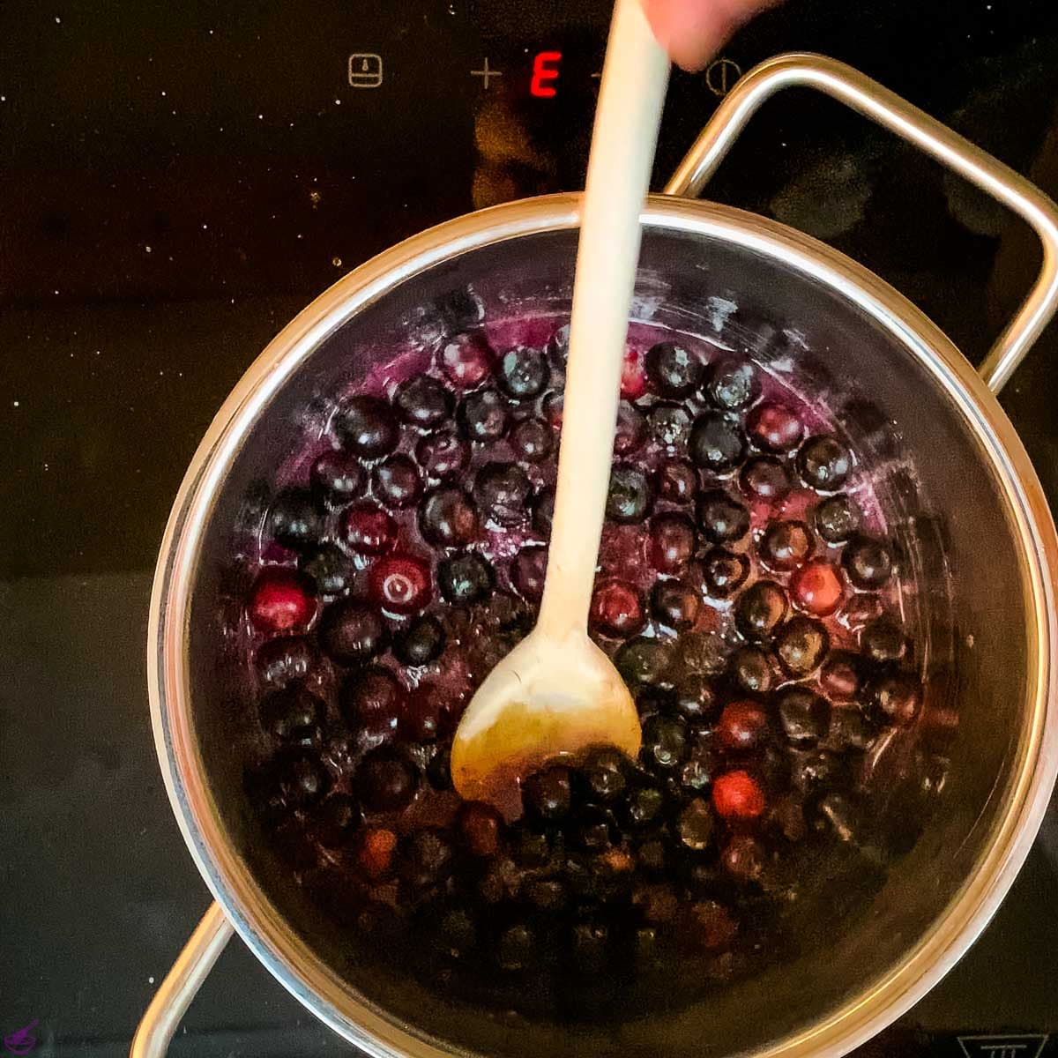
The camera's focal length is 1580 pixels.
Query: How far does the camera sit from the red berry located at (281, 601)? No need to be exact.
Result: Depth: 13 in.
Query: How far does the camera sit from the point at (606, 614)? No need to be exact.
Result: Depth: 14 in.
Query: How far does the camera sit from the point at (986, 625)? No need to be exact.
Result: Depth: 13 in.
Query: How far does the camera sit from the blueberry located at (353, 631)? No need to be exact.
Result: Depth: 13 in.
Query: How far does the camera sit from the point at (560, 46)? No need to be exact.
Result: Depth: 13 in.
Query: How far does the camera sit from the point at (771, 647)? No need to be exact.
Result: Depth: 14 in.
